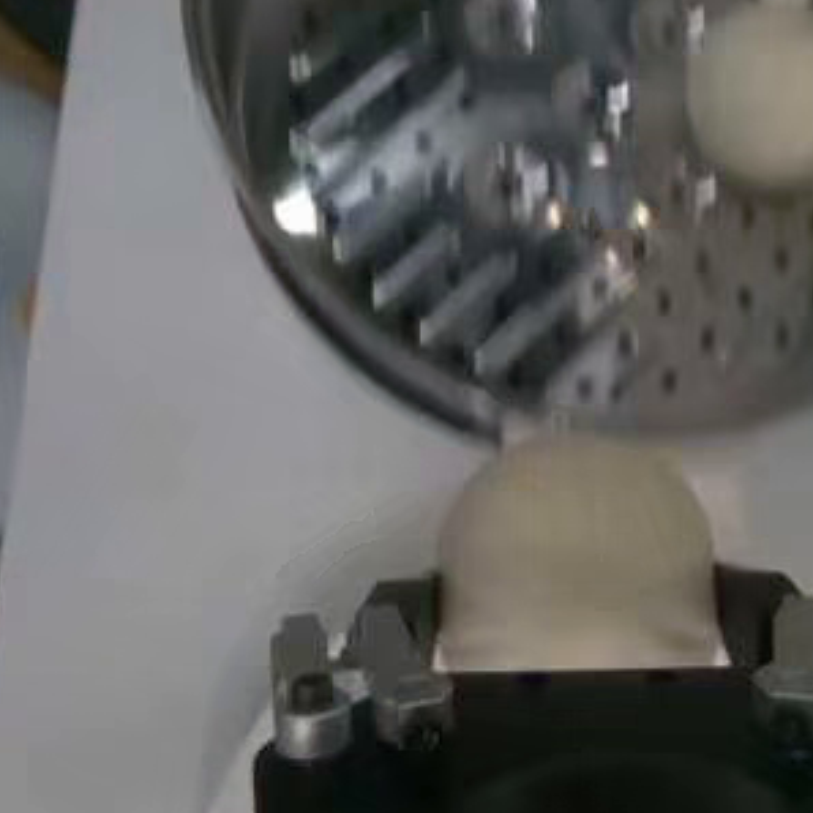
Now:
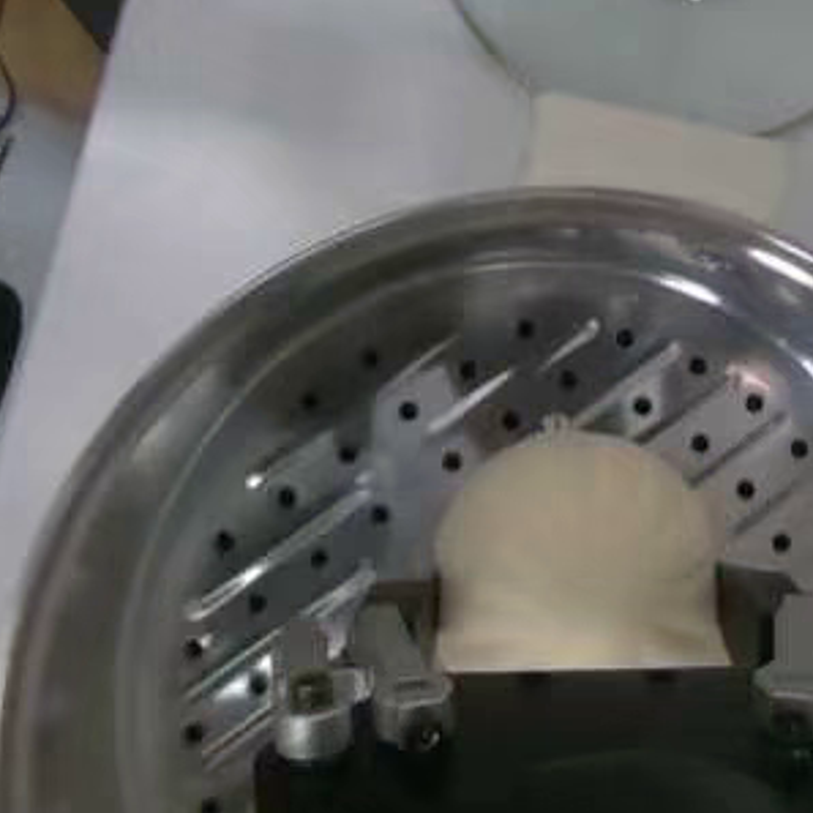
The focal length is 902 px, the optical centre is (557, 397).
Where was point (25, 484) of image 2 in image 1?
[84, 174]
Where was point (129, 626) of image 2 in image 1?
[247, 69]
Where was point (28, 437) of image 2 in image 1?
[81, 135]
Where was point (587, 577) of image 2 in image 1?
moved
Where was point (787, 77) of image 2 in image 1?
out of view
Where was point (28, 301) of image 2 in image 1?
out of view
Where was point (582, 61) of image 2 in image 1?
out of view
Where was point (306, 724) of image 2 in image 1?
on the gripper
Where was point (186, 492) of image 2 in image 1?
out of view
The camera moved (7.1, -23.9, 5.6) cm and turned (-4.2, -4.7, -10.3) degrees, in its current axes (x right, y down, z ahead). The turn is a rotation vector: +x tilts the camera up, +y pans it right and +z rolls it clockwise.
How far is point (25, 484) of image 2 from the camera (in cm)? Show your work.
Match in image 1: (84, 174)
Lens distortion: small
Without the rotation = (84, 174) rotated by (4.2, 4.7, 10.3) degrees = (216, 38)
Parallax in y = 38 - 484 = -446 px
Pixels from centre = 38 - 397 = -359 px
Depth = (focal length * move down - pixels from centre * move ahead) / parallax = (902 * (-23.9) - (-359) * 5.6) / (-446) = (-21557.8 - (-2010.4)) / (-446) = -19547.4 / (-446) = 43.8 cm
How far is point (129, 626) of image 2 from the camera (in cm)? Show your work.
Match in image 1: (247, 69)
Lens distortion: small
Without the rotation = (247, 69) rotated by (4.2, 4.7, 10.3) degrees = (388, -44)
Parallax in y = -44 - 626 = -670 px
Pixels from centre = -44 - 397 = -441 px
Depth = (focal length * move down - pixels from centre * move ahead) / parallax = (902 * (-23.9) - (-441) * 5.6) / (-670) = (-21557.8 - (-2469.6)) / (-670) = -19088.2 / (-670) = 28.5 cm
